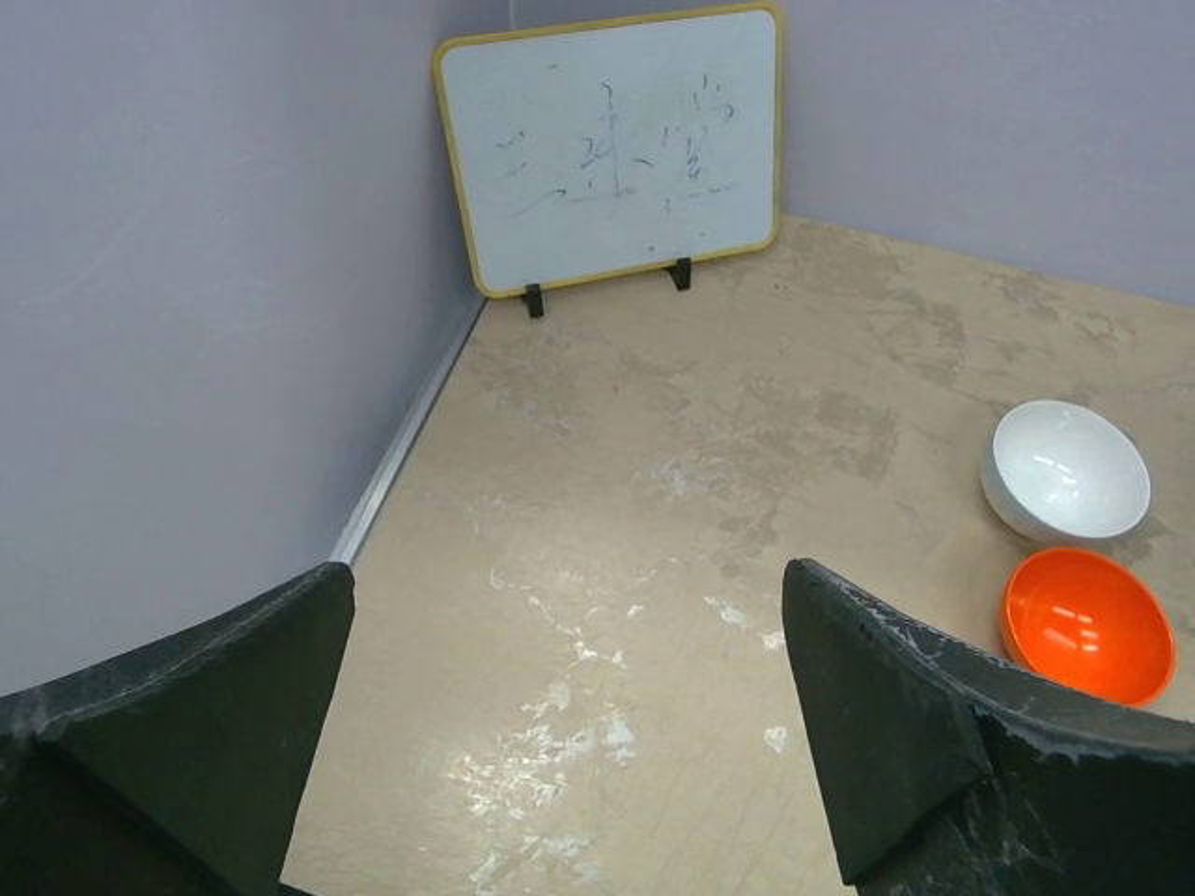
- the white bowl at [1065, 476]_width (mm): 122
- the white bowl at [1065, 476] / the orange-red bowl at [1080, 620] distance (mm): 122
